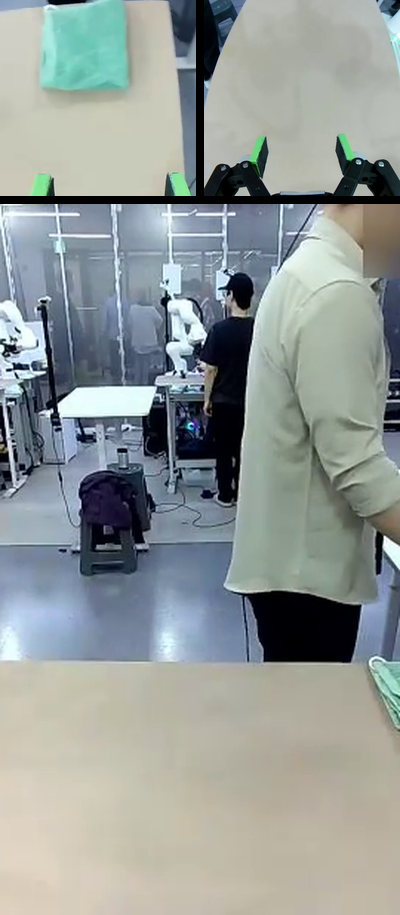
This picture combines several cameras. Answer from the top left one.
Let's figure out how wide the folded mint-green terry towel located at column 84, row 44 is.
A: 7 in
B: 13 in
A

